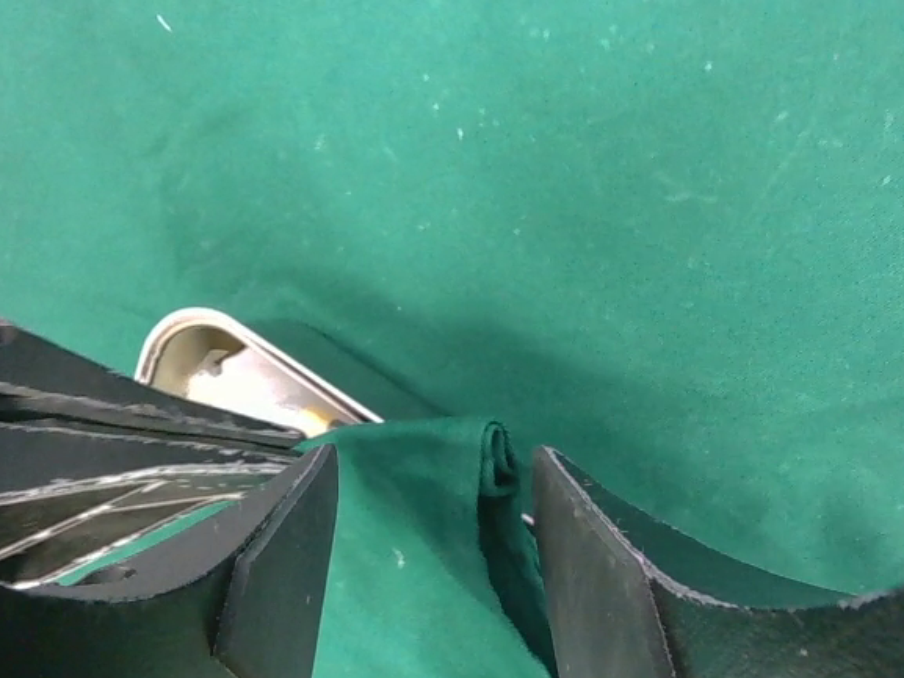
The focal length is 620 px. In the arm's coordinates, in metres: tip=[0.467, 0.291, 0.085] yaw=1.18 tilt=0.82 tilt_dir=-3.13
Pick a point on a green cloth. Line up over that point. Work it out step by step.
Green cloth: pixel (619, 227)
Spot straight below the gripper: (432, 459)
Error right in the image ≈ 0.035 m
Error up in the image ≈ 0.060 m
Image right, in the arm's axes = (cos(yaw), sin(yaw)) = (cos(1.18), sin(1.18)) = (0.381, 0.925)
Image up, in the arm's axes = (-sin(yaw), cos(yaw)) = (-0.925, 0.381)
Move = error right × image right + error up × image up = 0.035 × (0.381, 0.925) + 0.060 × (-0.925, 0.381) = (-0.042, 0.055) m
Goal = tip + move = (0.467, 0.291) + (-0.042, 0.055) = (0.425, 0.346) m
Distance to move = √((-0.042)² + 0.055²) = 0.069 m
Lined up before the move (within 0.02 m)? 0.069 ≥ 0.02, so no
